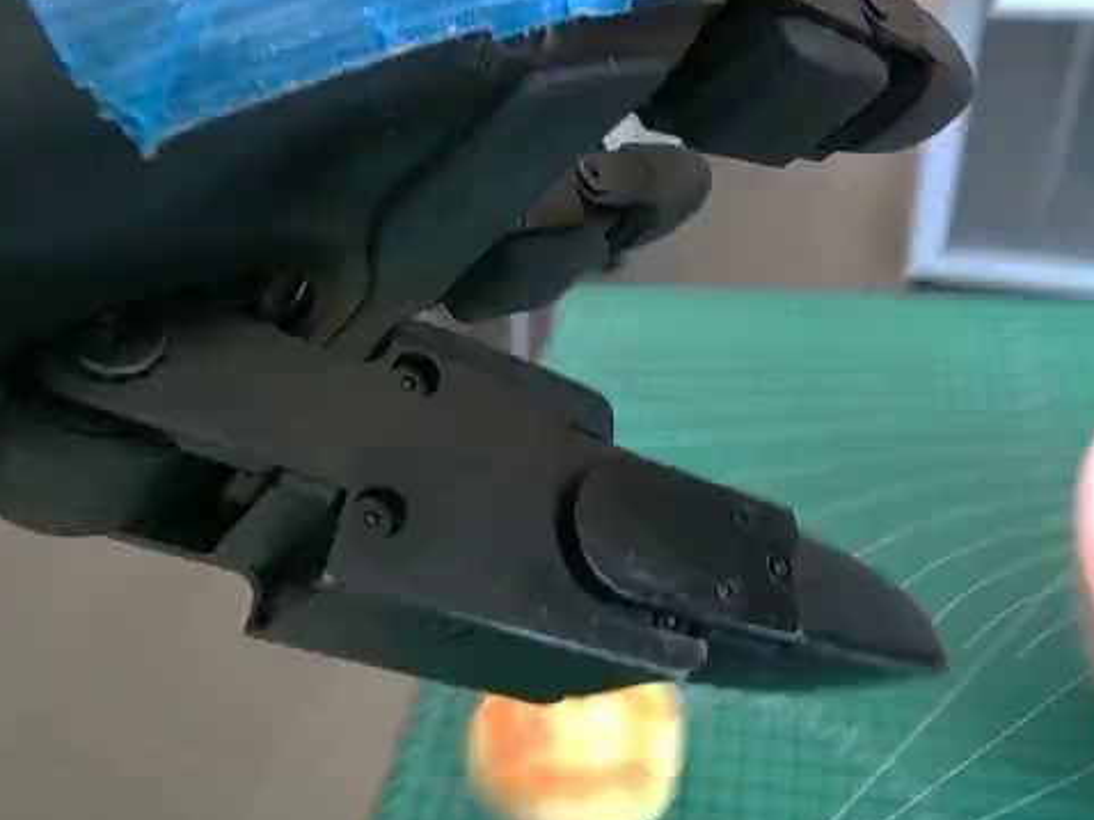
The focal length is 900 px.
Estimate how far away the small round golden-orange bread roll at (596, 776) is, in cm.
29.9
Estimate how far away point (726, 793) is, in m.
0.326
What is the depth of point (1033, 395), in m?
0.454
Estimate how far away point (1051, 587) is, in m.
0.373
